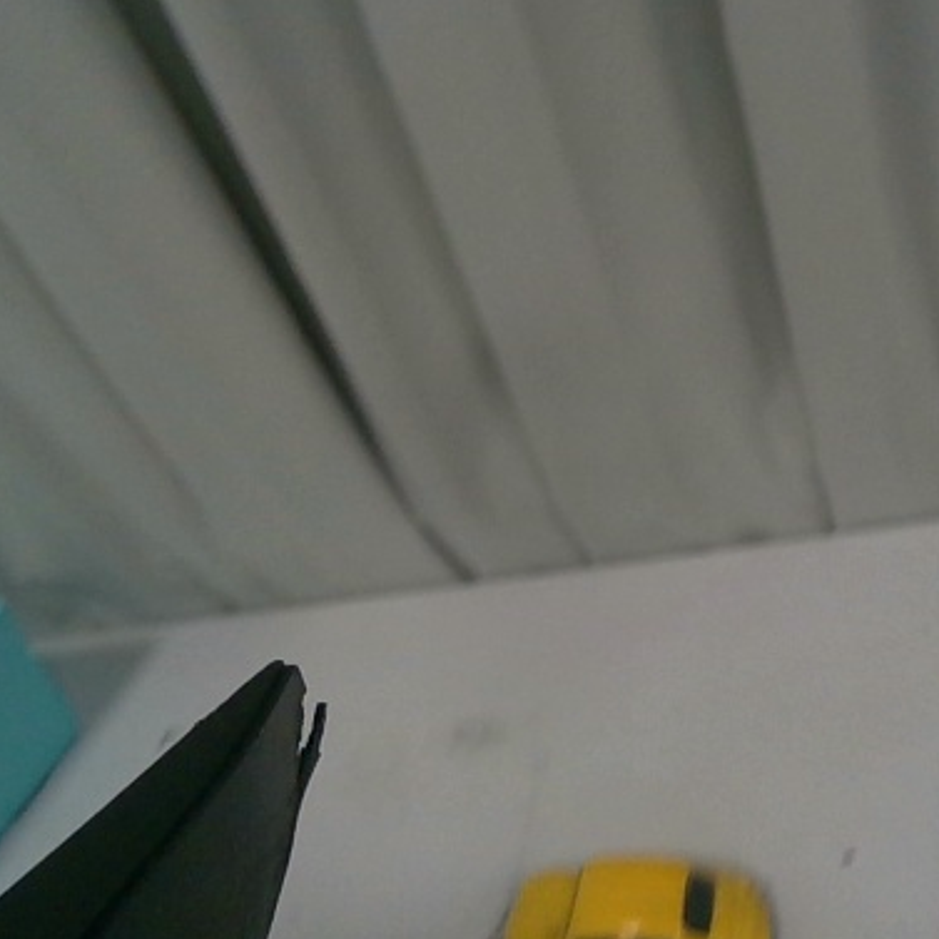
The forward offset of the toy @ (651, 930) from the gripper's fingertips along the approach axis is 13.8 cm.
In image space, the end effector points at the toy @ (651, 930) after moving down.
